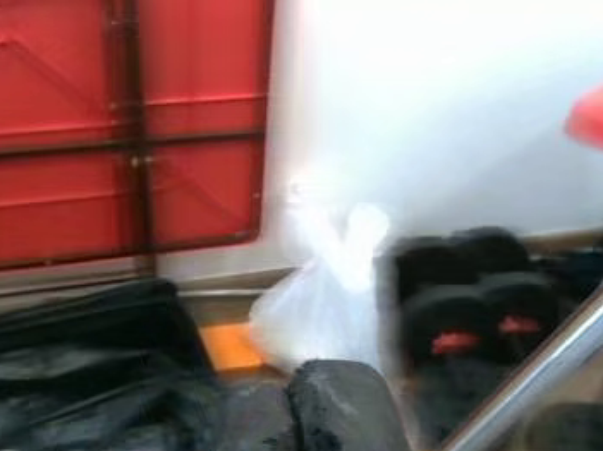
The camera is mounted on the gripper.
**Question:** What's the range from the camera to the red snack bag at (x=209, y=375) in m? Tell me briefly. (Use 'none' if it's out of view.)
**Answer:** none

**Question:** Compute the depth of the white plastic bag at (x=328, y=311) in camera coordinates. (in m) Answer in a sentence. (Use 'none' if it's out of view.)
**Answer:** The depth at the white plastic bag at (x=328, y=311) is 1.266 m.

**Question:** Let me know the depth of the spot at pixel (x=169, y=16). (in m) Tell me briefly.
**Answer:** The depth at the spot at pixel (x=169, y=16) is 1.093 m.

